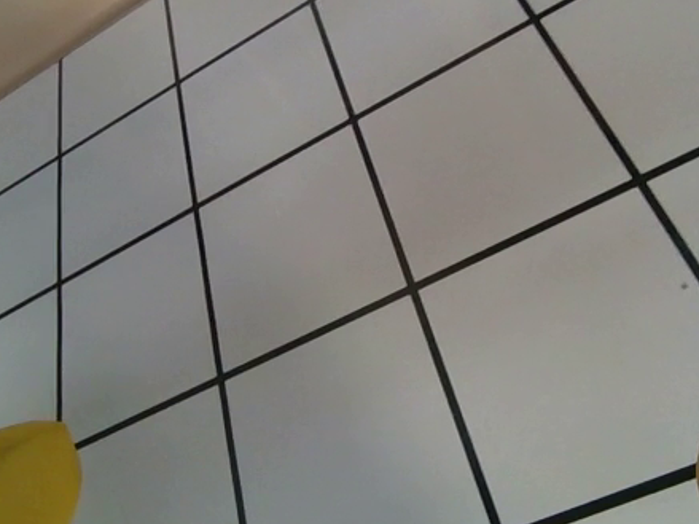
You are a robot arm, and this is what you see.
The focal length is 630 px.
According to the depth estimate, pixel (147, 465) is 30cm from the camera.
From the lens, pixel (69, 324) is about 36cm away.
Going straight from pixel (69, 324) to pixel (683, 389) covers 31cm.
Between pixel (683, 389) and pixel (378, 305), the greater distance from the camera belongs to pixel (378, 305).
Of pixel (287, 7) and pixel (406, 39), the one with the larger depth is pixel (287, 7).
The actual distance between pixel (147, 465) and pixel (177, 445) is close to 2cm.
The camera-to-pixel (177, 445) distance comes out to 29cm.
